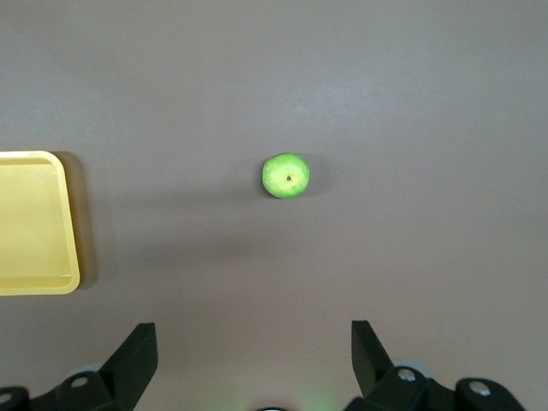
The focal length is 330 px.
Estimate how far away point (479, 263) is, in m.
0.614
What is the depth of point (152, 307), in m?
0.646
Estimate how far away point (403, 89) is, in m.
0.554
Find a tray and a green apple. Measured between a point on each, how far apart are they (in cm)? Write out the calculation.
Tray: pixel (38, 261), depth ≈ 62.8 cm
Green apple: pixel (286, 171), depth ≈ 52.5 cm
Difference across the image ≈ 49.7 cm
Depth difference = 62.8 − 52.5 = 10.3 cm
Total distance = √(difference across the image² + depth difference²) = √(49.7² + 10.3²) = 50.8 cm
